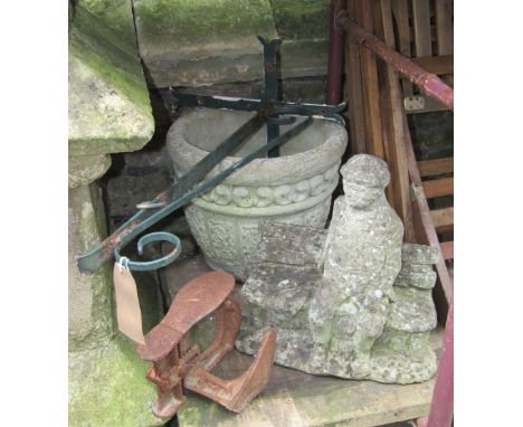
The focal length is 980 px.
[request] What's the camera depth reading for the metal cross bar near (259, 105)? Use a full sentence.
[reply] The distance from the camera to the metal cross bar near (259, 105) is 2.19m.
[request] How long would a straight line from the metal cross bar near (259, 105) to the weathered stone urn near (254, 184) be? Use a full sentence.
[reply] The distance of the metal cross bar near (259, 105) from the weathered stone urn near (254, 184) is about 0.23m.
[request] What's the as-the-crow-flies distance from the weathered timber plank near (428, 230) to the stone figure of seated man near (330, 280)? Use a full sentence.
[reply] The direct distance between the weathered timber plank near (428, 230) and the stone figure of seated man near (330, 280) works out to 0.32m.
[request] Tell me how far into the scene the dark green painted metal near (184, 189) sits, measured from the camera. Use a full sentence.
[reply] Along the camera's viewing axis, the dark green painted metal near (184, 189) is 1.96m out.
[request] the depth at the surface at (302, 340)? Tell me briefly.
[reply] The surface at (302, 340) is at a depth of 2.01m.
